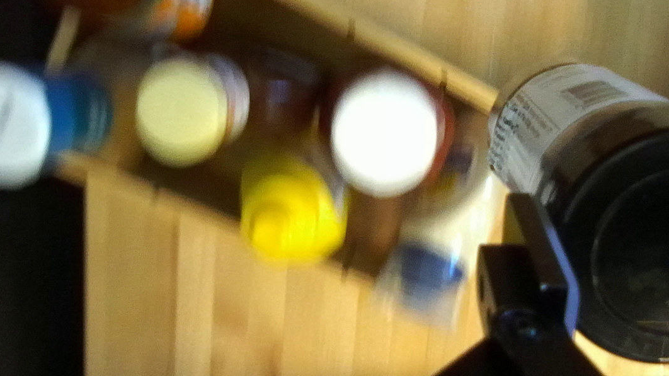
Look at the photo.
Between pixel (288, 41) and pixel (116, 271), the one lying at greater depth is pixel (116, 271).
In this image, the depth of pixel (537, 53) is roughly 0.455 m.
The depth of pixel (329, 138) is 0.342 m.
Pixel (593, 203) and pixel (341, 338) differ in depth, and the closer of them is pixel (593, 203).
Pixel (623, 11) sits 0.442 m from the camera.
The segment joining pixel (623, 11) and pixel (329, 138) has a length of 0.245 m.
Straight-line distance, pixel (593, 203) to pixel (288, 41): 0.319 m.
